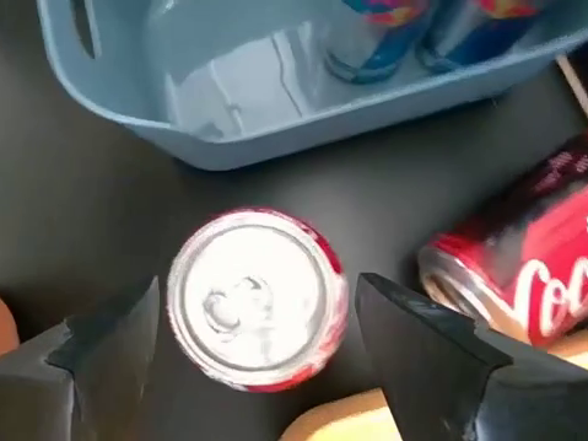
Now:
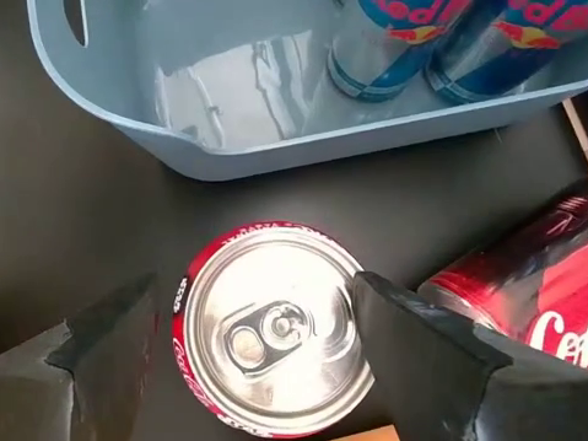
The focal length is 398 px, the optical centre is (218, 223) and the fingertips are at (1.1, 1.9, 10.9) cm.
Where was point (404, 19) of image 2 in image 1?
[380, 3]
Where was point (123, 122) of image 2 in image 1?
[131, 121]
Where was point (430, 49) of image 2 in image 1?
[418, 29]
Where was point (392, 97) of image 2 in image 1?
[386, 77]
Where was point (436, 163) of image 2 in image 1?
[437, 134]
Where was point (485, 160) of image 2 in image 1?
[484, 126]
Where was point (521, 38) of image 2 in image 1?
[496, 9]
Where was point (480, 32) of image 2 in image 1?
[462, 7]
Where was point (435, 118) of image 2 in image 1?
[414, 93]
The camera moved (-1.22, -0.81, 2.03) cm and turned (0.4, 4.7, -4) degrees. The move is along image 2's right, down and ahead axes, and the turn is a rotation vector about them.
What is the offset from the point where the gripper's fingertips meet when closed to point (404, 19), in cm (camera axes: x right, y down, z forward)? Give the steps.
Same point in image 1: (380, 3)
Lens distortion: small
Without the rotation = (380, 3) rotated by (-0.4, -4.7, 4) degrees = (357, 24)
Disparity in x = 357 − 404 = -47 px
Pixels from centre = 357 − 218 = 139 px
Depth = (focal length × move right − pixels from centre × move ahead) ÷ disparity = (398 × (-1.22) − 139 × 2.03) ÷ (-47) = (-485.56 − 282.17) ÷ (-47) = -767.73 ÷ (-47) = 16.3 cm
Right of the camera ≈ 7.7 cm
Down from the camera ≈ -8.5 cm
From the fingertips = (right, down, depth) − fingertips = (7.7, -8.5, 16.3) − (1.1, 1.9, 10.9) = (6.6, -10.4, 5.4) cm
Between the fingers? no
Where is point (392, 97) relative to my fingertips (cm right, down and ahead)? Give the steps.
Same point in image 1: (386, 77)
Lens distortion: small
Without the rotation = (386, 77) rotated by (-0.4, -4.7, 4) degrees = (358, 95)
Disparity in x = 358 − 392 = -34 px
Pixels from centre = 358 − 218 = 140 px
Depth = (focal length × move right − pixels from centre × move ahead) ÷ disparity = (398 × (-1.22) − 140 × 2.03) ÷ (-34) = (-485.56 − 284.2) ÷ (-34) = -769.76 ÷ (-34) = 22.6 cm
Right of the camera = (x − centre x) × depth ÷ focal length = (392 − 218) × 22.6 ÷ 398 = 9.9 cm
Down from the camera = (y − centre y) × depth ÷ focal length = (97 − 223) × 22.6 ÷ 398 = -7.2 cm
From the fingertips = (right, down, depth) − fingertips = (9.9, -7.2, 22.6) − (1.1, 1.9, 10.9) = (8.8, -9.1, 11.7) cm
Between the fingers? no
